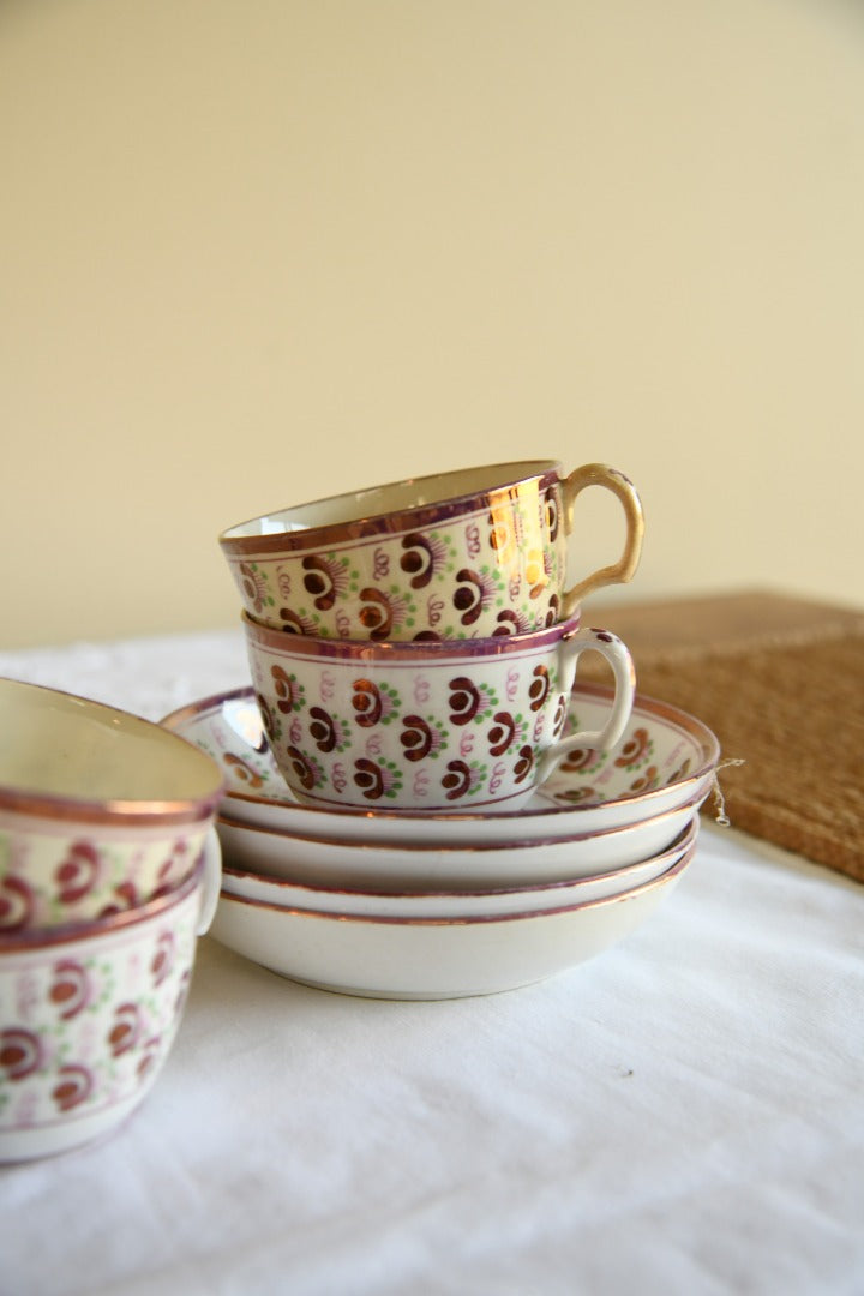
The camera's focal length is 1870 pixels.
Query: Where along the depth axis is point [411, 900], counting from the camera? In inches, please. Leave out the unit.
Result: 16
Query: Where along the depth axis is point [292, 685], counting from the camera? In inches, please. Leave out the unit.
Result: 18
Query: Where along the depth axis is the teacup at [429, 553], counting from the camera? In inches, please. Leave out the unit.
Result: 17
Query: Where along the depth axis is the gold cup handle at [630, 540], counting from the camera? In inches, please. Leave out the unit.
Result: 18
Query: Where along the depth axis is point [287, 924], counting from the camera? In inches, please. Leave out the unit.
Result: 16
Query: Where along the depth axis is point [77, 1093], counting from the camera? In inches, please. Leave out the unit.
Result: 14
